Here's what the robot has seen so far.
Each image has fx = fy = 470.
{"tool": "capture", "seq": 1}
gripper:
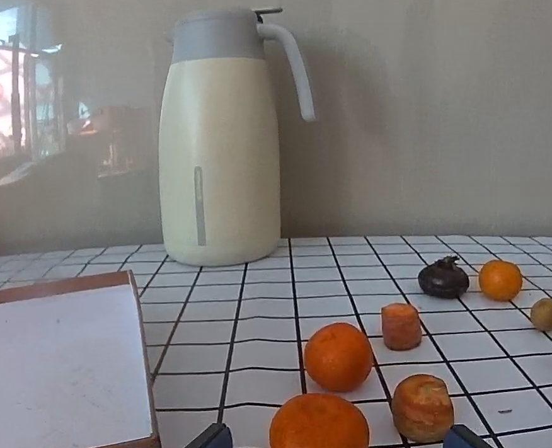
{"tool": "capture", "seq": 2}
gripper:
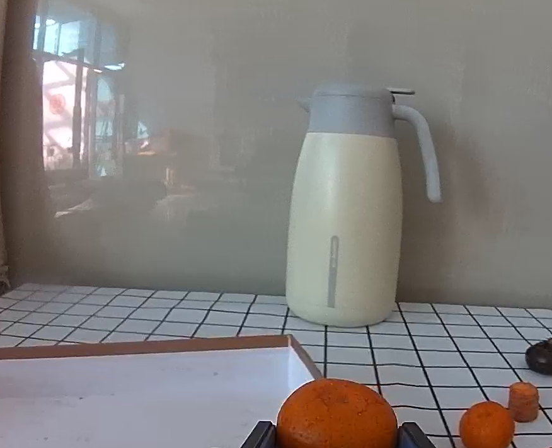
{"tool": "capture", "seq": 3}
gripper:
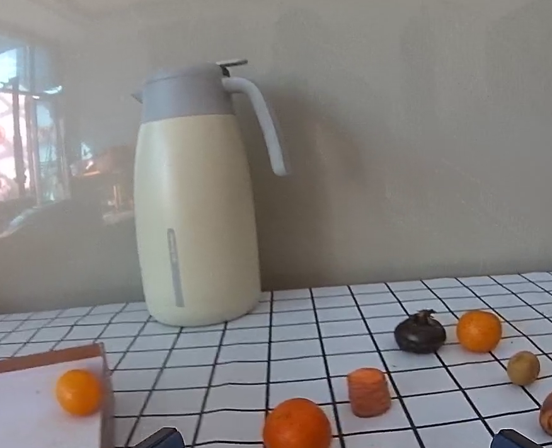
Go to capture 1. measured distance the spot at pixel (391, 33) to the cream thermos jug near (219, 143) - 29 centimetres
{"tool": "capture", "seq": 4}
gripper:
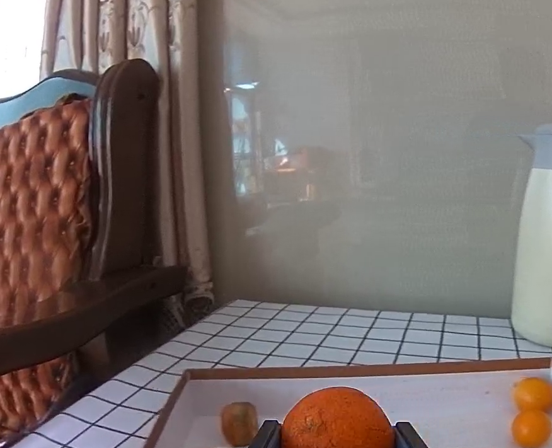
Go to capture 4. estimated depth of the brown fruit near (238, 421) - 34 centimetres
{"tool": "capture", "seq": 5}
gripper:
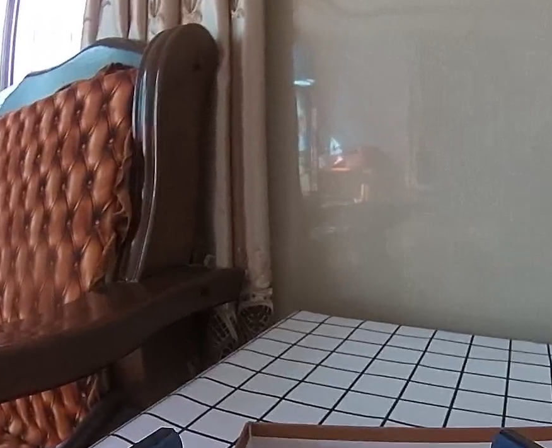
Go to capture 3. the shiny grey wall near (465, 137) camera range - 60 centimetres
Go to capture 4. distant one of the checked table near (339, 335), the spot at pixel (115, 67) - the spot at pixel (115, 67)
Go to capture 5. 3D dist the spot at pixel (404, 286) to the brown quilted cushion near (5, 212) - 63 centimetres
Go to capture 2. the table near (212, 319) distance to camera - 54 centimetres
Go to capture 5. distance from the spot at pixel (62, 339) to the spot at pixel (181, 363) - 22 centimetres
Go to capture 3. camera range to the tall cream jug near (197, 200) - 47 centimetres
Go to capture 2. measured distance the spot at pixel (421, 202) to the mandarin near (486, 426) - 41 centimetres
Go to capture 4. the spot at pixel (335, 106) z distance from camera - 72 centimetres
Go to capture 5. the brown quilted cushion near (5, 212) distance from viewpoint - 69 centimetres
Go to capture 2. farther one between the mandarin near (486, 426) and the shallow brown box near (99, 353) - the shallow brown box
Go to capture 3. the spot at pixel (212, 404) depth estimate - 33 centimetres
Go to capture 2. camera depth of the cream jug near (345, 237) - 51 centimetres
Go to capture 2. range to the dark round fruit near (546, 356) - 40 centimetres
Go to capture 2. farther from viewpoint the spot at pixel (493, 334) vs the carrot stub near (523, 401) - the spot at pixel (493, 334)
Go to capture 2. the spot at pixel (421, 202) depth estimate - 64 centimetres
